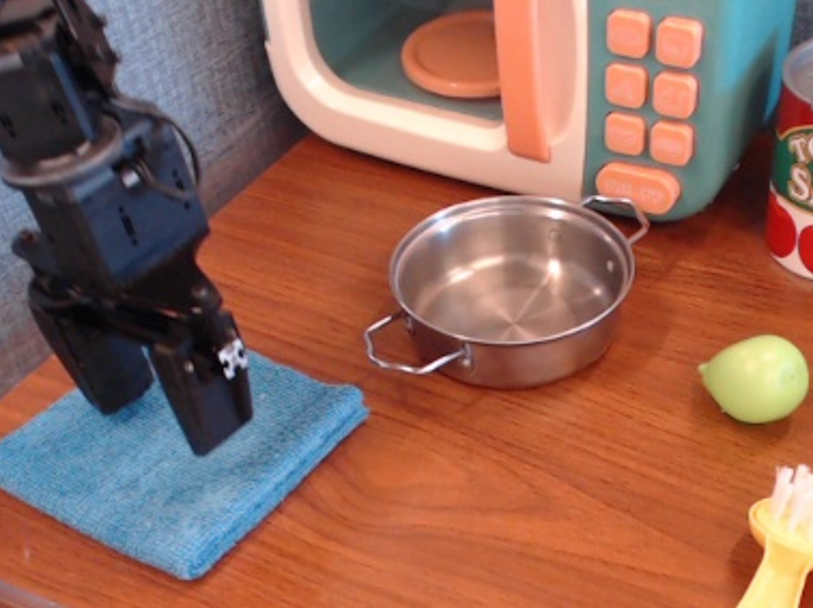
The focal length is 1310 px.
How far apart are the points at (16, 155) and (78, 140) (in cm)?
2.0
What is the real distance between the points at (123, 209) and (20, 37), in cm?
5.9
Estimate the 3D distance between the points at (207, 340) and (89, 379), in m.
0.079
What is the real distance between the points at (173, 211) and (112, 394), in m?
0.089
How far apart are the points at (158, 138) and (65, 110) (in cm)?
3.7
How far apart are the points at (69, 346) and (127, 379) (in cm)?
3.1
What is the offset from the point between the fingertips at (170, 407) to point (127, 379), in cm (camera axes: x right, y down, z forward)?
-2.1, -1.2, 1.3
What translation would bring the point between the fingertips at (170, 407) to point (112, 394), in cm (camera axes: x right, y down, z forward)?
-2.5, -0.6, 0.9
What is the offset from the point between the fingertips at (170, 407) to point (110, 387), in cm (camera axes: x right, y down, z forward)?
-2.5, -0.8, 0.7
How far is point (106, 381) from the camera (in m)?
0.498
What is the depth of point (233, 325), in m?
0.451
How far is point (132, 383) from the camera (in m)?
0.509
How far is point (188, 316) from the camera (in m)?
0.440
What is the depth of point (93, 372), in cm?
49.2
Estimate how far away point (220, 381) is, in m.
0.466
